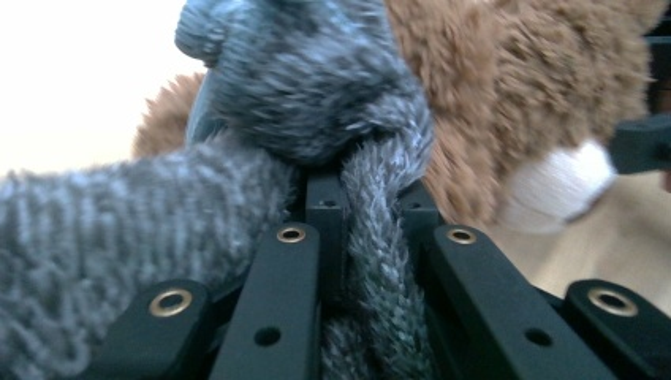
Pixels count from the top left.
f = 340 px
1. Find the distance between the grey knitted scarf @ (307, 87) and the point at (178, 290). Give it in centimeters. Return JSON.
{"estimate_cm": 5.3}
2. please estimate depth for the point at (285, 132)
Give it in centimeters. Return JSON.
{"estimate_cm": 8.8}
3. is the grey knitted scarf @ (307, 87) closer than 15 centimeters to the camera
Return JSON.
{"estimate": true}
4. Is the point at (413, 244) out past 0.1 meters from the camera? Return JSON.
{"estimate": false}
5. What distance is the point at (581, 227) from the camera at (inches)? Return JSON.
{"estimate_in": 9.6}
